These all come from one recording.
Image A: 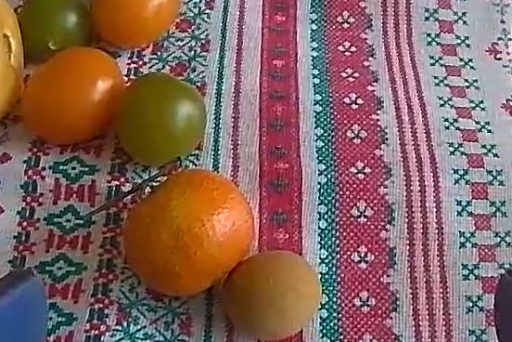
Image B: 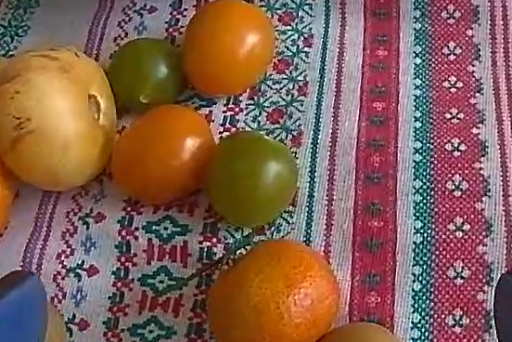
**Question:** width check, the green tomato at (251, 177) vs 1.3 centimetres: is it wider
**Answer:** yes

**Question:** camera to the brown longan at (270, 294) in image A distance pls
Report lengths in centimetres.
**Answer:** 18.5 centimetres

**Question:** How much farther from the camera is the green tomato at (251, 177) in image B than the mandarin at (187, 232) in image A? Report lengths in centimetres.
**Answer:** 2.8 centimetres

